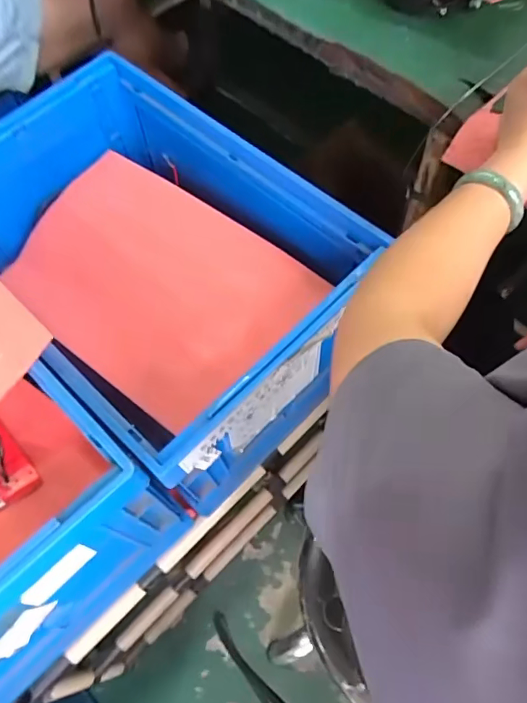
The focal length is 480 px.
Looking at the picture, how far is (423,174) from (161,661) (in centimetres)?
96.4

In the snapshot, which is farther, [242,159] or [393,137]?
[393,137]

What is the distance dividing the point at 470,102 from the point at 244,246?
1.014 feet

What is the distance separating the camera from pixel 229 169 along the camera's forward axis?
0.689m

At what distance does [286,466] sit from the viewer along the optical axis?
853 mm

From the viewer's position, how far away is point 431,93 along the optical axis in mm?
490

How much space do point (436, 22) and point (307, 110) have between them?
0.694m

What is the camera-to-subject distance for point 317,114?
1.177 meters

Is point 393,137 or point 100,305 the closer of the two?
point 100,305

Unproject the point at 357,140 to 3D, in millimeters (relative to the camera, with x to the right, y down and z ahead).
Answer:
(202, -447, 1075)

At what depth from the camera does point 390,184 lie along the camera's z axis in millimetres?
1124

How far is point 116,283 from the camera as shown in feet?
2.277

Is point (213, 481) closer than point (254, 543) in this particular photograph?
Yes

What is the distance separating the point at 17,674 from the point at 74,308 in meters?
0.451

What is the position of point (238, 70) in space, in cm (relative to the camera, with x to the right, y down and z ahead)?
(-6.3, -71.2, 130.6)

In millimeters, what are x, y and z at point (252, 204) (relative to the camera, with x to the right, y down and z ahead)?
(-15, -206, 708)

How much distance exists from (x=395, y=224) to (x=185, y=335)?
29.12 inches

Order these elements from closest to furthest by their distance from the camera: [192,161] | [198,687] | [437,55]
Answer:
[437,55] → [192,161] → [198,687]

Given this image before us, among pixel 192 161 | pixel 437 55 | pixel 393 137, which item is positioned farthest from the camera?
pixel 393 137

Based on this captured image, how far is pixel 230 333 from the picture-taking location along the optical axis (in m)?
0.627

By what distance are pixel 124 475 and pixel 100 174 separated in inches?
20.22

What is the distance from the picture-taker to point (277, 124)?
1.321 meters

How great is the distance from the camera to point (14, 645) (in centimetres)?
47.6
